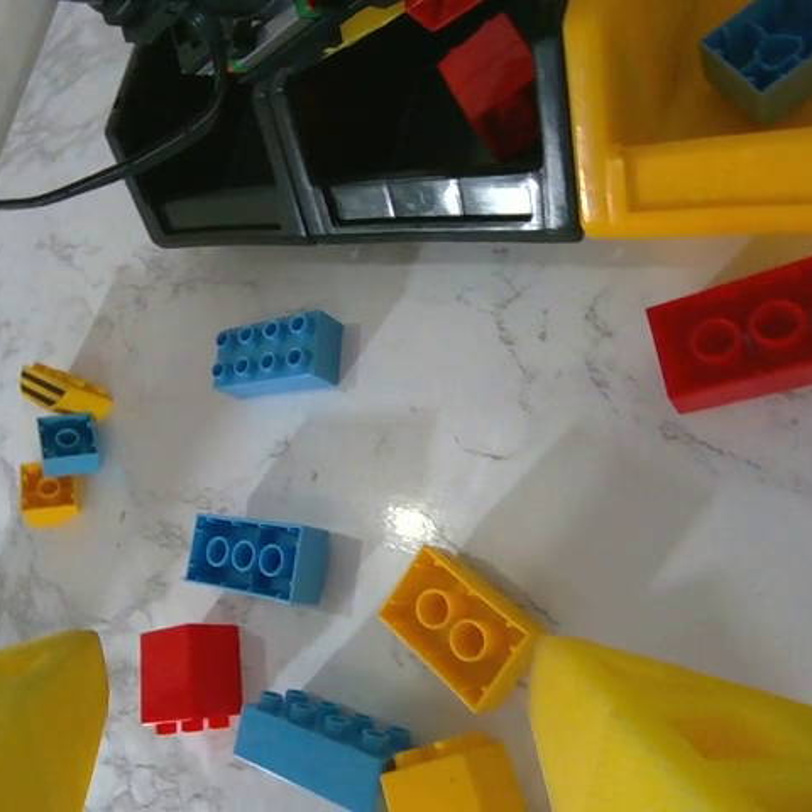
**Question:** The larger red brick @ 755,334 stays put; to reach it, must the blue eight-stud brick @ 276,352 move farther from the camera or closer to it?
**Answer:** Closer

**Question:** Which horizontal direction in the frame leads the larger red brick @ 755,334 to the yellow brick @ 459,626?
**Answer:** Left

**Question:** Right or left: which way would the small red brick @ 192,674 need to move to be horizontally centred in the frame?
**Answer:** Right

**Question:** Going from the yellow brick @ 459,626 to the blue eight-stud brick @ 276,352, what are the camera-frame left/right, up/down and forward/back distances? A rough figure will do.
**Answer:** 7cm left, 10cm up, 9cm forward

